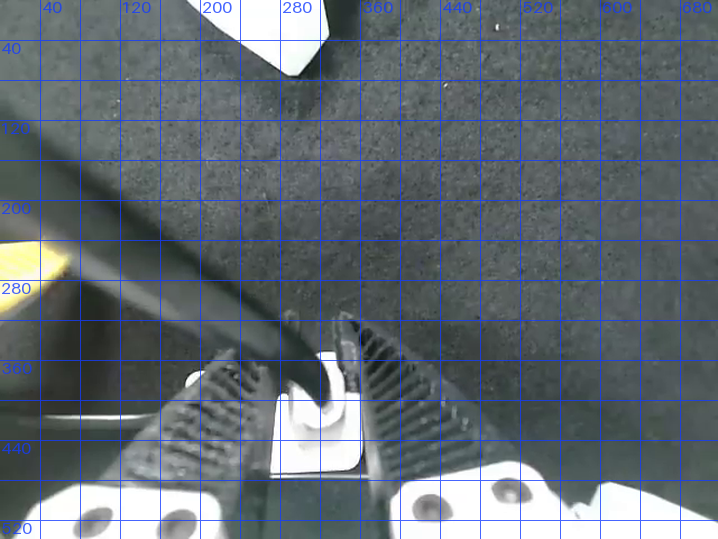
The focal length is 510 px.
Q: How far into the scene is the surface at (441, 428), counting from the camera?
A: Roughly 9 centimeters
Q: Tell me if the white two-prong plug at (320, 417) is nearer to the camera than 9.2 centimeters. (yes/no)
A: No
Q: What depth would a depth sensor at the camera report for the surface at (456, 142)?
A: Roughly 16 centimeters
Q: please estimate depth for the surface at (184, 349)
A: Roughly 17 centimeters
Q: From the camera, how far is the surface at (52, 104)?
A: Roughly 18 centimeters
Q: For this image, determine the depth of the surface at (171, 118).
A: Roughly 17 centimeters
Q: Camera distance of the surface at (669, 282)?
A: Roughly 15 centimeters
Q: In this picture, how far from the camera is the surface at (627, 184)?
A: Roughly 16 centimeters
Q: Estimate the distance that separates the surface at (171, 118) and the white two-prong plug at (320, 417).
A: Roughly 11 centimeters
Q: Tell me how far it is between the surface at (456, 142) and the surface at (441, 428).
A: Roughly 10 centimeters
